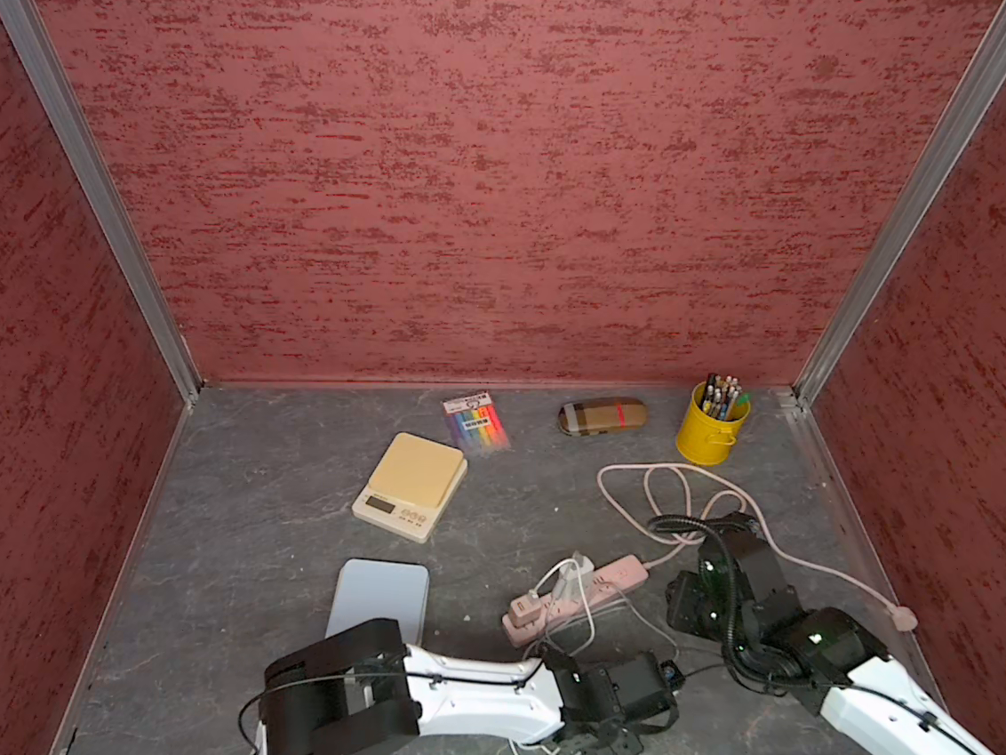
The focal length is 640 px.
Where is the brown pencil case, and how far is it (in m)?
(581, 416), 1.148 m
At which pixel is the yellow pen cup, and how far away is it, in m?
(717, 405), 1.001 m
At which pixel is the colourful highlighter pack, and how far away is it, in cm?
(475, 422), 115.7 cm
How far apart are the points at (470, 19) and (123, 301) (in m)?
0.685
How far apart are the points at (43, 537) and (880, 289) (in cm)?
131.0
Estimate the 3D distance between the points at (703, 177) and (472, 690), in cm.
79.8
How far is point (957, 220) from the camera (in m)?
0.895
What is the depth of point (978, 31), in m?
0.802
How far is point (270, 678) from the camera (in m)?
0.510
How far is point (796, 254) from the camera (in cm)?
104.6
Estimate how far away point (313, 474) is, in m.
1.108
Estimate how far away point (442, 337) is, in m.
1.179
